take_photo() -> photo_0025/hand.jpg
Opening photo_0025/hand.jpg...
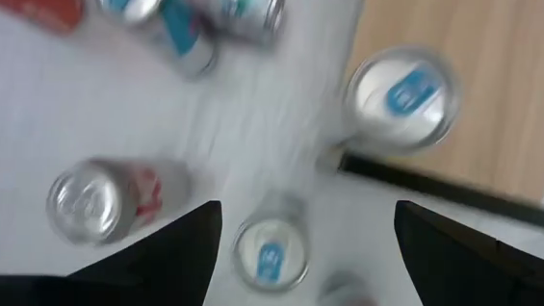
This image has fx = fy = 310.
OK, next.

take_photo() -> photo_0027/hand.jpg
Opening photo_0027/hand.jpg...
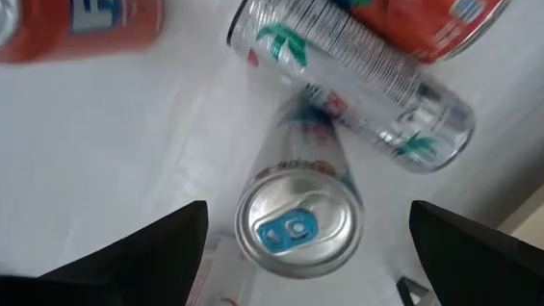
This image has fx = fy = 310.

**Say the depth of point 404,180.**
Roughly 25.9 cm.

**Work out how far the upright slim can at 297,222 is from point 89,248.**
I'd say 28.5 cm.

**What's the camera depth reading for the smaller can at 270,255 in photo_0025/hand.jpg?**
About 20.0 cm from the camera.

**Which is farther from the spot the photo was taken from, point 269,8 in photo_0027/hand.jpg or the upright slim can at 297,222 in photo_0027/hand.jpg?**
Point 269,8 in photo_0027/hand.jpg is the farther one.

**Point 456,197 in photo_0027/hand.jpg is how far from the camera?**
26.0 cm or so.

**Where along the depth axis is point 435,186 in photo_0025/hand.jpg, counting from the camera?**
28.8 cm or so.

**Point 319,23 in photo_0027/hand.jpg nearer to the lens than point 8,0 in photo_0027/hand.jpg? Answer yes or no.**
no

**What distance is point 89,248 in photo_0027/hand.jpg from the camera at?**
Its depth is about 31.9 cm.

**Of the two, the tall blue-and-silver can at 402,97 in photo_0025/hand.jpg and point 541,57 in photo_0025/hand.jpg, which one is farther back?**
That's point 541,57 in photo_0025/hand.jpg.

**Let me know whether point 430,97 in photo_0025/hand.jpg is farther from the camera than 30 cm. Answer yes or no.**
no

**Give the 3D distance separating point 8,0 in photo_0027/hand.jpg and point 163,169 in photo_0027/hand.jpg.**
Around 17.6 cm.

